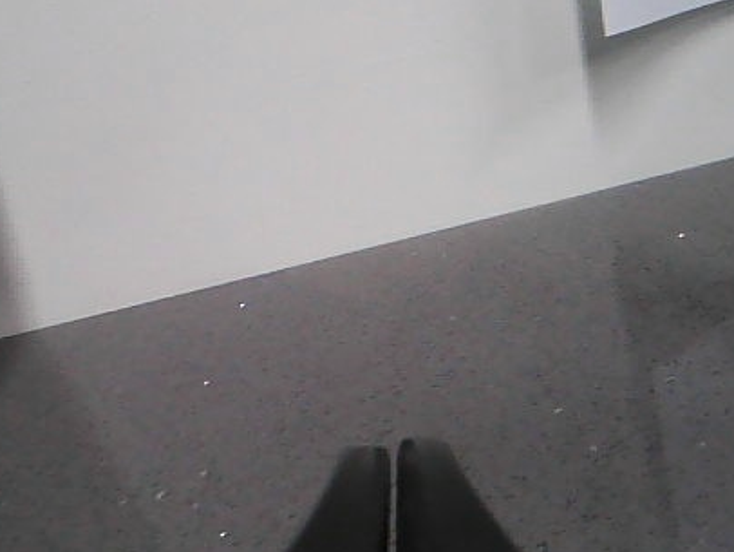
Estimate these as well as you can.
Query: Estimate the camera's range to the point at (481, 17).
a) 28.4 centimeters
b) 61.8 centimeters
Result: b
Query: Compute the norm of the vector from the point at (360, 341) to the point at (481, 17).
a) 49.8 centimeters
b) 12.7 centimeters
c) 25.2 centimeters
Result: c
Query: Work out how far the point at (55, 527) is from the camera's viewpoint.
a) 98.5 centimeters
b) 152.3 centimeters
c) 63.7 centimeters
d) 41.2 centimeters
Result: d
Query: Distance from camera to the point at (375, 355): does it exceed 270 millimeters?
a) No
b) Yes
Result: b
